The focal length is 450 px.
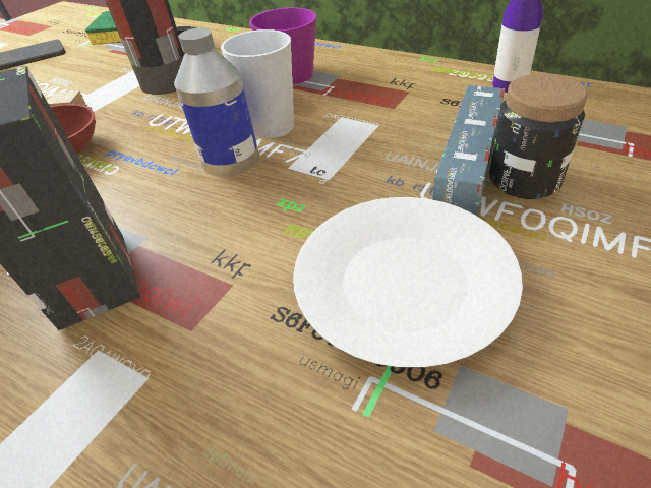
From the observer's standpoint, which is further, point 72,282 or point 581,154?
point 581,154

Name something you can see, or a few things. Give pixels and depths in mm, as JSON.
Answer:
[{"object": "box", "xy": [469, 149], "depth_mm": 431}, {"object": "phone", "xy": [16, 57], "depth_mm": 807}, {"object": "cup", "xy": [264, 78], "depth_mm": 499}, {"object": "plate", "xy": [407, 282], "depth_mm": 370}]

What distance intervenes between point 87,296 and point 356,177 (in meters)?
0.273

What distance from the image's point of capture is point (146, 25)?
611 mm

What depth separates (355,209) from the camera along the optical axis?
41.8 centimetres

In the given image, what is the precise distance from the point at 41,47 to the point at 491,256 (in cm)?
86.6

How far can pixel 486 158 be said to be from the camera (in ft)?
1.374

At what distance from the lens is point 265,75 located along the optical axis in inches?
19.56

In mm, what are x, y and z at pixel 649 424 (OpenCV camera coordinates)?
(203, 113, 272)

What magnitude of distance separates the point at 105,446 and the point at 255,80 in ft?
1.221

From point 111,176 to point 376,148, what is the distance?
30.3 cm

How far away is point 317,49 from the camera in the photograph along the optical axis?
74.8 centimetres

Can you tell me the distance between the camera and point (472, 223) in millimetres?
392

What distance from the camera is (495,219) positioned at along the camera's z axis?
0.419m

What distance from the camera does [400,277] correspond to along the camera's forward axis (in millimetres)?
374

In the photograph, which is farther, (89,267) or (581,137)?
(581,137)

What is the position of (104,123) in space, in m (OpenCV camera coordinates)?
(-0.292, -0.160, 0.625)
